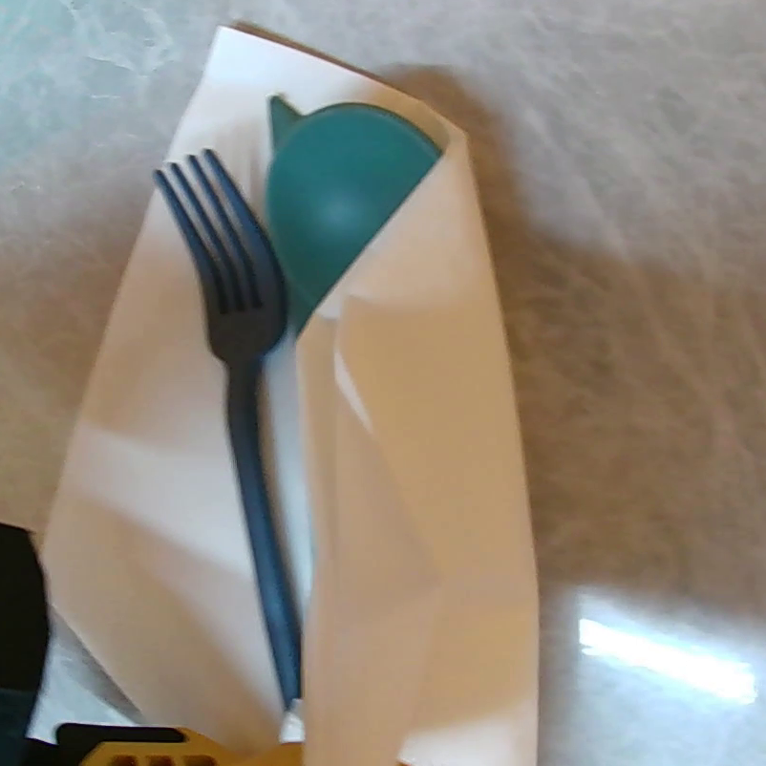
The side of the gripper that the fork @ x=230, y=246 is on is the left.
The forward offset of the fork @ x=230, y=246 from the gripper's fingertips along the tool axis is 7.9 centimeters.
In the wrist camera image, the vertical offset of the fork @ x=230, y=246 from the gripper's pointing line is 5.7 centimeters up.
